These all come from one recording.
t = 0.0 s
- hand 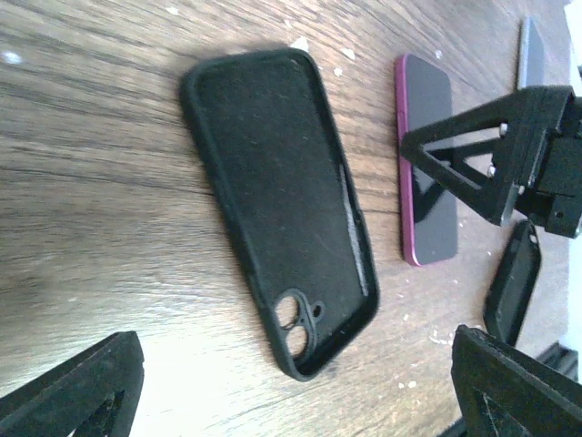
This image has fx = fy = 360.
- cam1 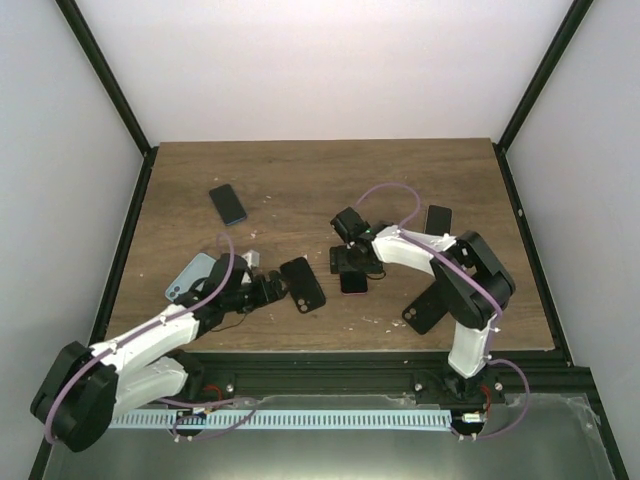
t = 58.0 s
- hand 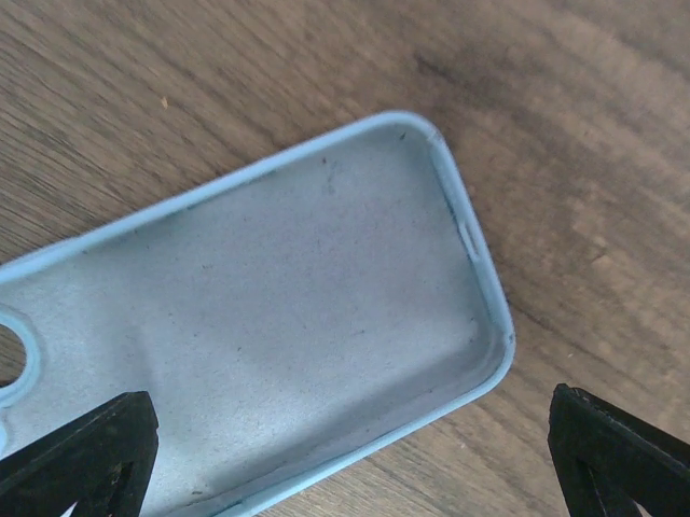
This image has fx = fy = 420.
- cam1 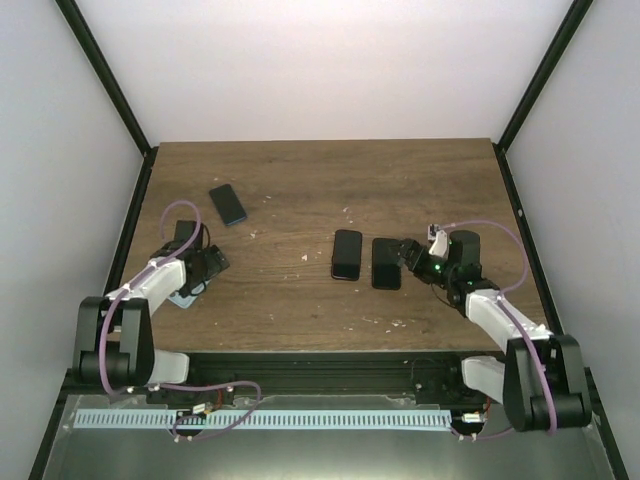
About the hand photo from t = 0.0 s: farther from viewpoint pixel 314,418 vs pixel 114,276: Pixel 314,418.
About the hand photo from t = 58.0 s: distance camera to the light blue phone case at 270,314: 11.1 cm.
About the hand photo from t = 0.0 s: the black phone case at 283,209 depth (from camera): 16.9 cm.
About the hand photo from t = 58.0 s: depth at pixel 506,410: 12.4 cm.
